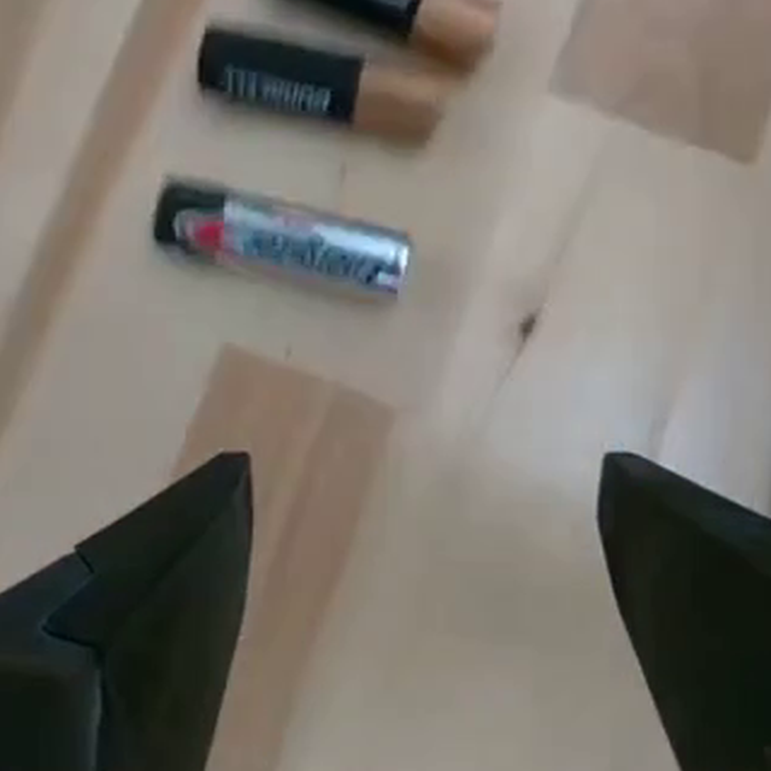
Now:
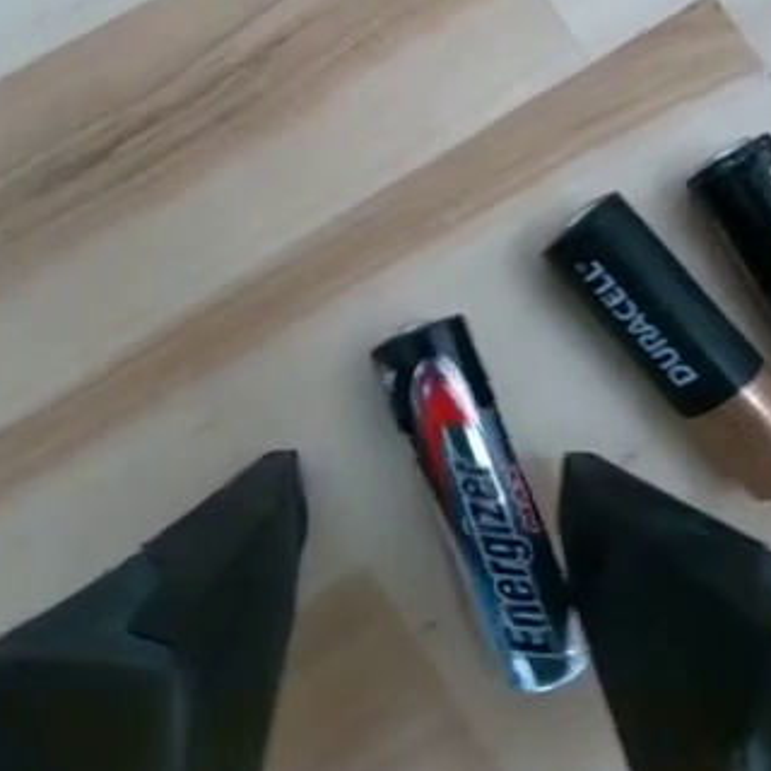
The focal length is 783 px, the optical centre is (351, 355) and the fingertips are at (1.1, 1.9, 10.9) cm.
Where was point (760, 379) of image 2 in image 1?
[365, 72]
